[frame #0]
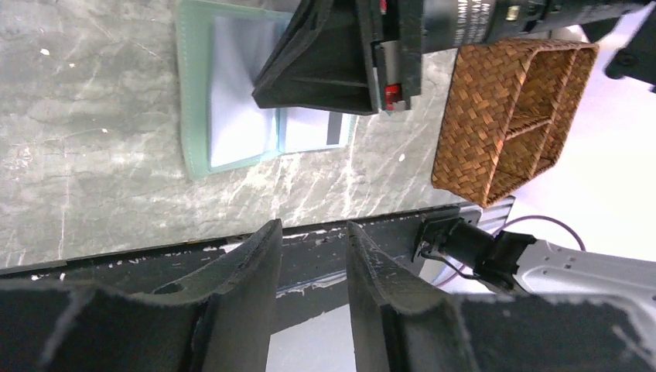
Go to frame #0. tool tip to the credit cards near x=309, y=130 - 0.152 metres.
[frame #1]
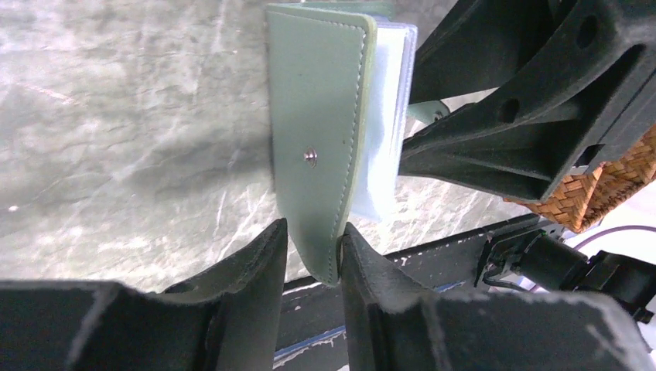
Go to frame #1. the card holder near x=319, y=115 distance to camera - 0.137 metres.
